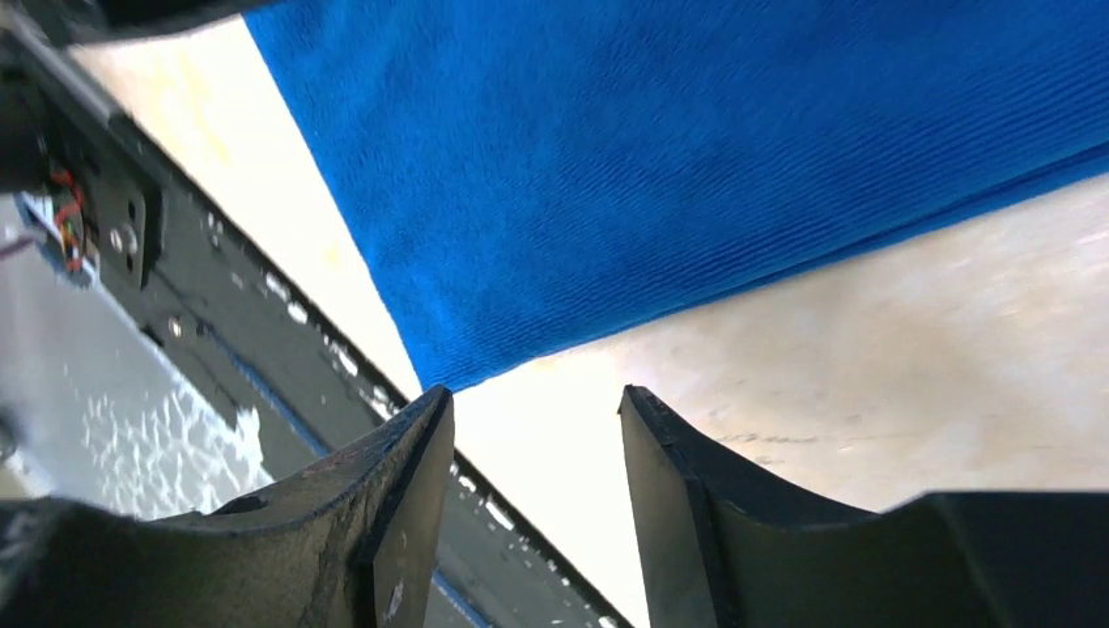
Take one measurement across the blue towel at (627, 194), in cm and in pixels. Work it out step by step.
True span ≈ 20.3 cm
Edges: (334, 194), (1036, 194)
Span in the image = 1036 - 334 = 702 px
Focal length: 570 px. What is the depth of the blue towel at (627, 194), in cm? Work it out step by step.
Depth = focal length * true span / span in the image = 570 * 20.3 / 702 = 16.5 cm
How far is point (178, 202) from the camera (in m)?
0.271
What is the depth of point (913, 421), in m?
0.135
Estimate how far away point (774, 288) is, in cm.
14.2
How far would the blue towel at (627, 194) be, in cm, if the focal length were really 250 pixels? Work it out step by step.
Depth = focal length * true span / span in the image = 250 * 20.3 / 702 = 7.2 cm
